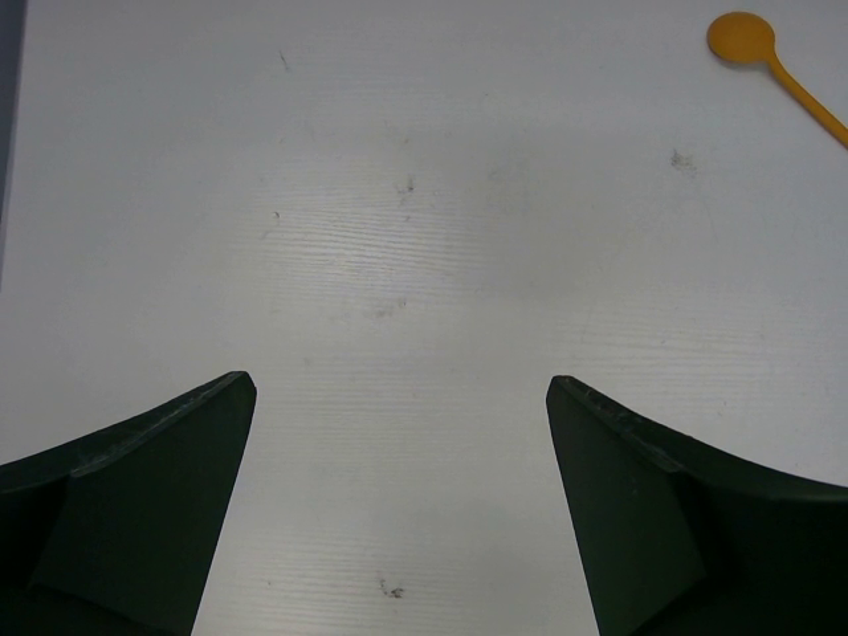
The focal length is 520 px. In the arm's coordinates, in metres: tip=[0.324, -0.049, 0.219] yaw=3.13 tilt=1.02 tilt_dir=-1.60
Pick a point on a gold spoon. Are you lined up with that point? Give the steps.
Gold spoon: at (740, 39)
Where the gripper would land if lowered vertically: (405, 392)
Error right in the image ≈ 0.236 m
Error up in the image ≈ 0.249 m
Image right, in the arm's axes = (cos(yaw), sin(yaw)) = (cos(3.13), sin(3.13)) = (-1.000, 0.012)
Image up, in the arm's axes = (-sin(yaw), cos(yaw)) = (-0.012, -1.000)
Move = error right × image right + error up × image up = 0.236 × (-1.000, 0.012) + 0.249 × (-0.012, -1.000) = (-0.239, -0.246) m
Goal = tip + move = (0.324, -0.049) + (-0.239, -0.246) = (0.085, -0.295) m
Distance to move = √((-0.239)² + (-0.246)²) = 0.343 m
Lined up (within 0.02 m)? 0.343 ≥ 0.02, so no
